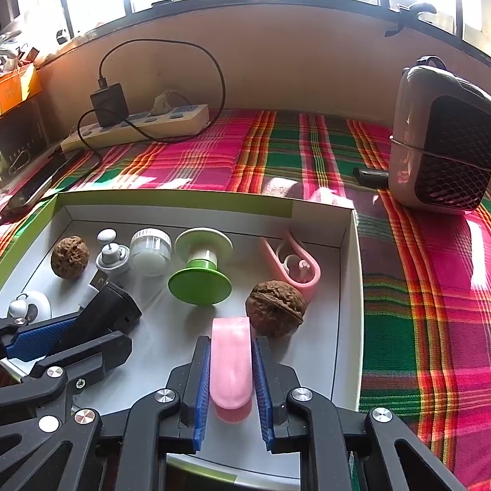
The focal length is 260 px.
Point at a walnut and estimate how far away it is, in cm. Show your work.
Position in the image: (275, 307)
Edges: (245, 302), (303, 315)
Size in the image = √((303 − 245)² + (315 − 302)²) = 59 px
Real size ≈ 2.9 cm
Depth = focal length × real size ÷ size in the image = 260 × 2.9 ÷ 59 = 12.8 cm
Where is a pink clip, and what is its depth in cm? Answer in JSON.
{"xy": [230, 338], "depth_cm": 10.9}
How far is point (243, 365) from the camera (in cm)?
10.1
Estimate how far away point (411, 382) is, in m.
0.110
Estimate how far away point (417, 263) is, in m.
0.157
